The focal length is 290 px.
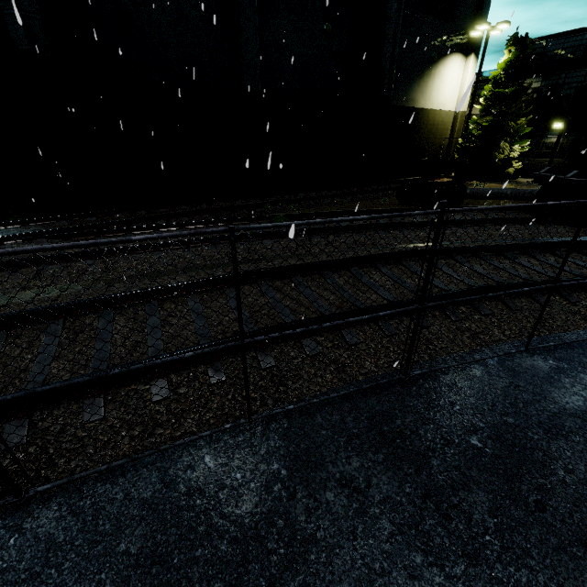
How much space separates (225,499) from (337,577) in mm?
1020

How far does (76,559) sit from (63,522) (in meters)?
0.35

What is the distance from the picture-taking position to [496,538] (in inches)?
88.0

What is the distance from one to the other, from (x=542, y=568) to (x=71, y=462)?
3892mm

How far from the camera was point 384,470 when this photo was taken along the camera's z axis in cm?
270

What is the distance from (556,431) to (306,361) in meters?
2.76

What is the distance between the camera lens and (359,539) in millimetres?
2232

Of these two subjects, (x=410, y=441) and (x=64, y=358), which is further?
(x=64, y=358)

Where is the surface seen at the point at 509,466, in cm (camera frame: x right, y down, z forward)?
(202, 161, 274)

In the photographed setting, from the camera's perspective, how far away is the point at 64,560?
2121mm

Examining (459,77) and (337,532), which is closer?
(337,532)

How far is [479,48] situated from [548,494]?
31.8m

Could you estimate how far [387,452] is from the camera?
286 cm

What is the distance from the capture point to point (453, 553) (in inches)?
84.9

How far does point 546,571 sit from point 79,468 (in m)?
3.81

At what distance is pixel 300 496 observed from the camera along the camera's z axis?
2.50m

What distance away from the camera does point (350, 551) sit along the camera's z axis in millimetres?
2168

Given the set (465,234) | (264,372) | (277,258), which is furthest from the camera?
(465,234)

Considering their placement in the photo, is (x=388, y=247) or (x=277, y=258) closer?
(x=277, y=258)

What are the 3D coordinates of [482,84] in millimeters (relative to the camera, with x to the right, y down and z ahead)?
(16657, -18351, 25812)

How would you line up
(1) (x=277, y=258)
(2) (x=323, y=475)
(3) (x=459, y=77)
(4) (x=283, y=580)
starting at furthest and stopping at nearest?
1. (3) (x=459, y=77)
2. (1) (x=277, y=258)
3. (2) (x=323, y=475)
4. (4) (x=283, y=580)

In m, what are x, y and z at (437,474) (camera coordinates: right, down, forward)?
(1.31, 1.65, 2.67)

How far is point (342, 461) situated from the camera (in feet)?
9.12
